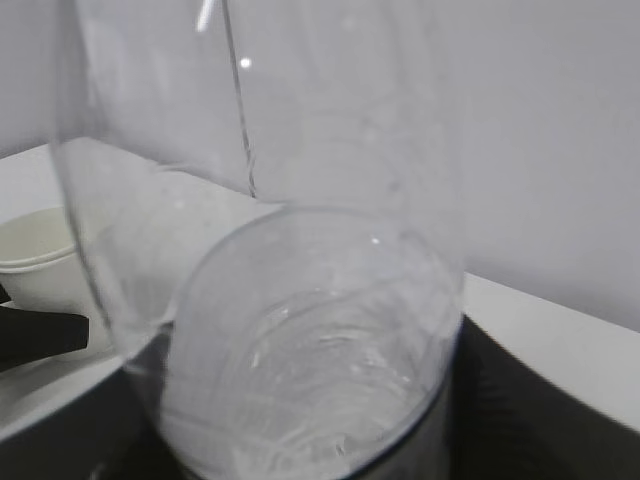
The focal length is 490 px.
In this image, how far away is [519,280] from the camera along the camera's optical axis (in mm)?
380

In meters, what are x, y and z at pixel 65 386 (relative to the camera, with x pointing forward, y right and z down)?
(0.324, -0.168, 0.108)

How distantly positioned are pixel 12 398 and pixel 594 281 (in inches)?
15.56

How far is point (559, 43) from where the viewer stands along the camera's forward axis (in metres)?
0.288

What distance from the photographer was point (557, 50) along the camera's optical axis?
291mm

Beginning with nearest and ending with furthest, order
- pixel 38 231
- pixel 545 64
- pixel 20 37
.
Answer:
pixel 545 64, pixel 38 231, pixel 20 37

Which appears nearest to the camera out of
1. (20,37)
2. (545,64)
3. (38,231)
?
(545,64)

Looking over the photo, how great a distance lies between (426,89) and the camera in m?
0.352

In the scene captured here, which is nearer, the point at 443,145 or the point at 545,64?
the point at 545,64

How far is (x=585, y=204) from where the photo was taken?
0.322 meters

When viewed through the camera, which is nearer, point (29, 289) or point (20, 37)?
point (29, 289)

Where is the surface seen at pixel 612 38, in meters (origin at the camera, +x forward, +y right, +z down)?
(0.271, 0.159, -0.100)

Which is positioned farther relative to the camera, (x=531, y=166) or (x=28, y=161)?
(x=28, y=161)

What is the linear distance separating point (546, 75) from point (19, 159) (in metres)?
0.724

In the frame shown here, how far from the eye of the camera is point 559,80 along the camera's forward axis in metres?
0.298

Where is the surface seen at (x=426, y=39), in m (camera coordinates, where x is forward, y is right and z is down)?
(0.338, 0.071, -0.125)

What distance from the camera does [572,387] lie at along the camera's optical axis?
0.291m

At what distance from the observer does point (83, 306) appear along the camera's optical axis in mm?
333

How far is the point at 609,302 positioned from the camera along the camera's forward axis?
343mm

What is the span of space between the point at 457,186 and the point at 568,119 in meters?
0.091

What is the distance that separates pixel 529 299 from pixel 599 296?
0.045 meters

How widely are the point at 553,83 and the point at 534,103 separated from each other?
0.017 m

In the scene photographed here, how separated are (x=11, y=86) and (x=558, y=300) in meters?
0.746
